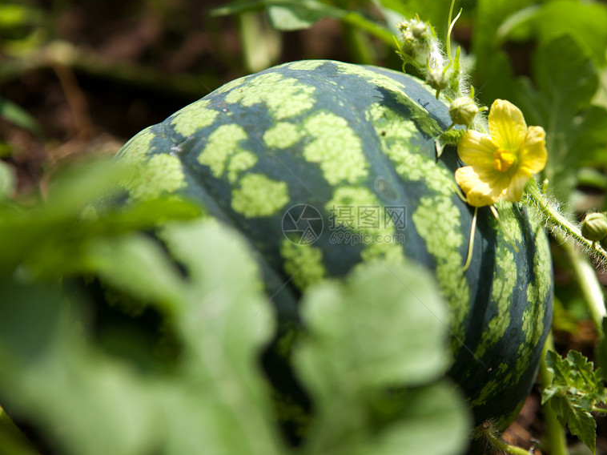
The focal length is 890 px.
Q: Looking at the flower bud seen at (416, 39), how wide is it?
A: 14 mm
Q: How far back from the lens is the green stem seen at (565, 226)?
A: 370 mm
